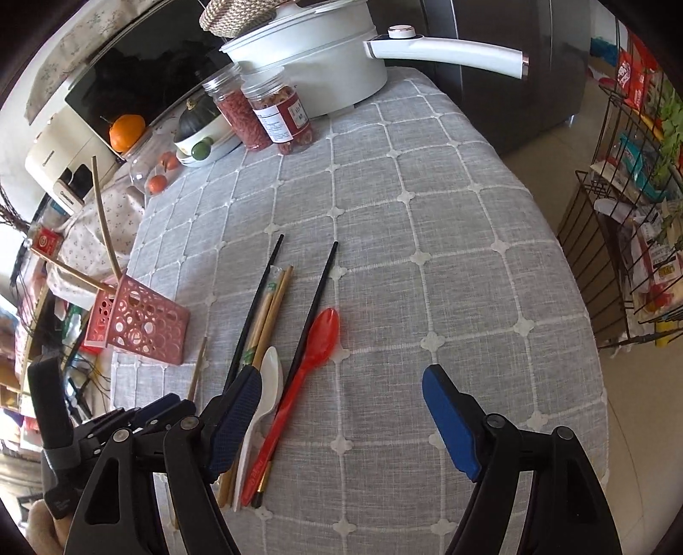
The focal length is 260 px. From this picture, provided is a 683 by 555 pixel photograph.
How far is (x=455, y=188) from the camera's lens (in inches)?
8.78

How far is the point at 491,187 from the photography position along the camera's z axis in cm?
21.1

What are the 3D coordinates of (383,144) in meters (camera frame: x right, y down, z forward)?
(0.048, -0.187, 0.272)

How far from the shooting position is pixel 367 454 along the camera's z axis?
0.539 feet

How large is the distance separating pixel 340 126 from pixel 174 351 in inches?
13.89

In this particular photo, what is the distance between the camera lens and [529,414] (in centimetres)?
13.7

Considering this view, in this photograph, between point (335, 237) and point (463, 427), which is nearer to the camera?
point (463, 427)

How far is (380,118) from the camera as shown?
0.291 m

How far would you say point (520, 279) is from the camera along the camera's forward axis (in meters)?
0.174

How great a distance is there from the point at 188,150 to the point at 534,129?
35.10 inches

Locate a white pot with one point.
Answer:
(316, 64)

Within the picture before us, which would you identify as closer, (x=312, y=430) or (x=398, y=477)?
(x=398, y=477)

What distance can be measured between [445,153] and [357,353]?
23.0 centimetres

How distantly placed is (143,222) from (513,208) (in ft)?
1.950

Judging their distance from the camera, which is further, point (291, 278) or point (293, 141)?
point (293, 141)

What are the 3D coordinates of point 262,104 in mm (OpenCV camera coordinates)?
(-97, -234, 238)

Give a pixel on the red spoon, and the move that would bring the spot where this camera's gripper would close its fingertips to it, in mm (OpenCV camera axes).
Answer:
[307,363], offset (-28, 12, 68)

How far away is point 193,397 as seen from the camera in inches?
8.79

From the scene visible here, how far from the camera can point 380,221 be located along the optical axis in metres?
0.234
